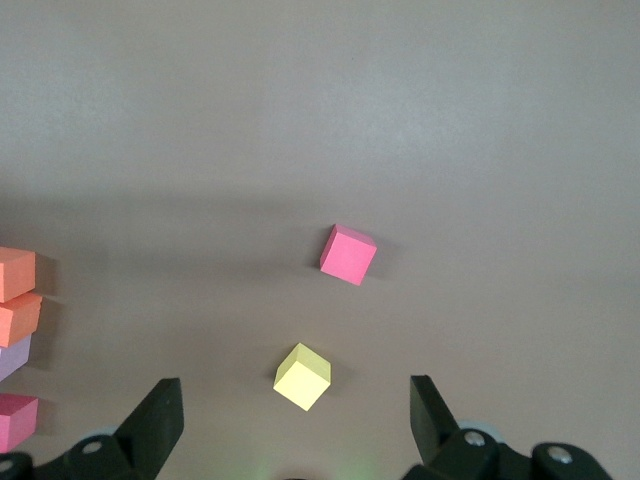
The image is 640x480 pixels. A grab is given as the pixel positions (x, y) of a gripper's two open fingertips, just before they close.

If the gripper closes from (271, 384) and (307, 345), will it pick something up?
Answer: Yes

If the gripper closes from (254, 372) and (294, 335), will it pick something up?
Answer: No

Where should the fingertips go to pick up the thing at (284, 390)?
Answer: [[275, 367], [332, 374]]

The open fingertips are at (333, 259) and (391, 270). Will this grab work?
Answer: No

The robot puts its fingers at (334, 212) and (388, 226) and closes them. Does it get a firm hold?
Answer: No

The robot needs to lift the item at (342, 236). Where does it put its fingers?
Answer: [[321, 243], [373, 262]]

